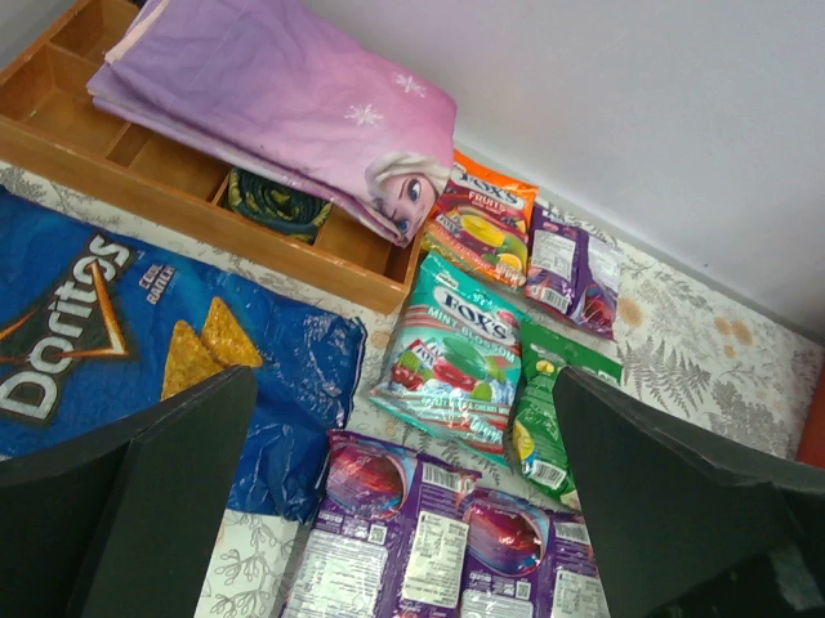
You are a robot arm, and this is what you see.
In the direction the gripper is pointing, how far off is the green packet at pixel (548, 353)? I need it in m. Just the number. 0.208
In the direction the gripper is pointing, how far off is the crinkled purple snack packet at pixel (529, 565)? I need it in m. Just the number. 0.020
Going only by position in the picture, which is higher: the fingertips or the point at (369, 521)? the fingertips
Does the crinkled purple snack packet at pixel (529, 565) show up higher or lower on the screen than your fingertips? lower
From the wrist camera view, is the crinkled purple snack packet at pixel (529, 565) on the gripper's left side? no
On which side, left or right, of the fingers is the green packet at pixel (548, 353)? right
